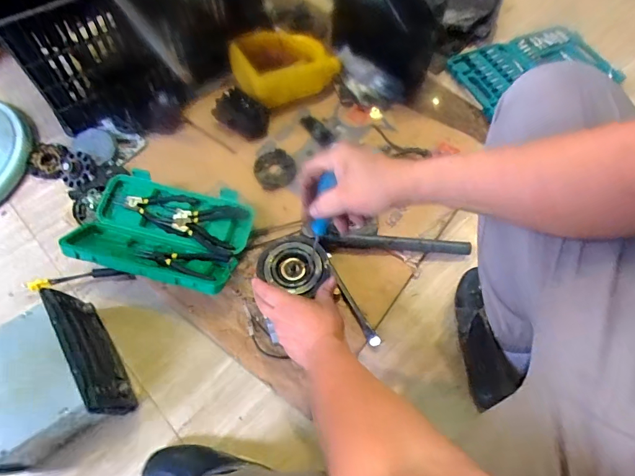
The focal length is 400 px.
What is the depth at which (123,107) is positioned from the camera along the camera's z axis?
926mm

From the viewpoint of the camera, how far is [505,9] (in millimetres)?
1318

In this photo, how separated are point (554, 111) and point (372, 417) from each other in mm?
379

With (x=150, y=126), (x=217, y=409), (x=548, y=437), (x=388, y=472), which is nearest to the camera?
(x=388, y=472)

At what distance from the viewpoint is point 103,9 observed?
0.770 m

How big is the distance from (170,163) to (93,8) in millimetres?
318

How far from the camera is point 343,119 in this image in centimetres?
95.7

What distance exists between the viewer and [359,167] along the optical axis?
40.1 cm

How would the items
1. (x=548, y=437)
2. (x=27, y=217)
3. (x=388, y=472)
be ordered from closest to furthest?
(x=388, y=472) < (x=548, y=437) < (x=27, y=217)

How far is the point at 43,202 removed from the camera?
0.843m

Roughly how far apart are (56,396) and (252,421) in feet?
0.935

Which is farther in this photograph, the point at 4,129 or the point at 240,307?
the point at 4,129

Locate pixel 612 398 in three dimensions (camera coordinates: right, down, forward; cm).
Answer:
(22.1, 12.0, 30.3)

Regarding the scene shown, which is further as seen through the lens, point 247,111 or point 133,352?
point 247,111

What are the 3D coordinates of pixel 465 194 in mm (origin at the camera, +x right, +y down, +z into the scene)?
(146, -42, 399)

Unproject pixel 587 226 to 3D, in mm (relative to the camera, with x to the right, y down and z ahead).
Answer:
(244, -10, 366)

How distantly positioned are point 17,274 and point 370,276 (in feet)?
2.151

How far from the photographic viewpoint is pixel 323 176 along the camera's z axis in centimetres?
43.5

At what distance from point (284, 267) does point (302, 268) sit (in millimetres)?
27

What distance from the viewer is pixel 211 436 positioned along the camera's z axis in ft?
2.128

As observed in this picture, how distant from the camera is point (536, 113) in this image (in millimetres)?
454

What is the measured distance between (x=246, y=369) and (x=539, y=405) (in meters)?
0.469

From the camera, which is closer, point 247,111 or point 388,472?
point 388,472
